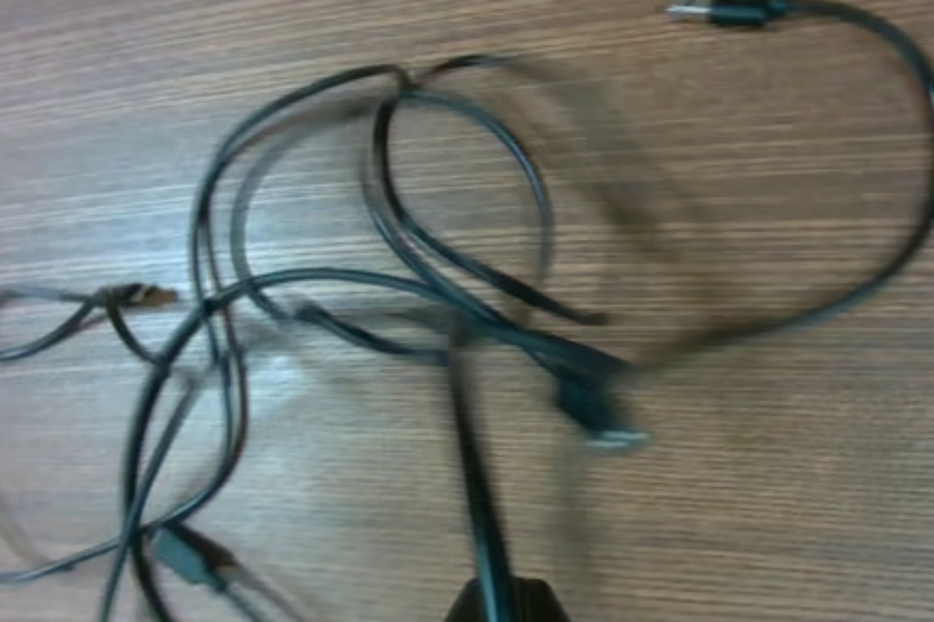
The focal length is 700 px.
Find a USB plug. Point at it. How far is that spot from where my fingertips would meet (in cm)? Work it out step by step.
Where the fingertips would meet: at (509, 612), depth: about 9.5 cm
USB plug: at (743, 11), depth: about 20.7 cm
Ahead = object depth - fingertip depth = 20.7 - 9.5 = 11.2 cm
Right of the fingertips: about 7.0 cm
Down from the fingertips: about -13.8 cm
Total distance = sqrt(ahead^2 + right^2 + down^2) = sqrt(11.2^2 + 7.0^2 + (-13.8)^2) = 19.1 cm
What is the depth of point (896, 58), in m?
0.202
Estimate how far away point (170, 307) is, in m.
0.260
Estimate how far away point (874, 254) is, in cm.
20.2
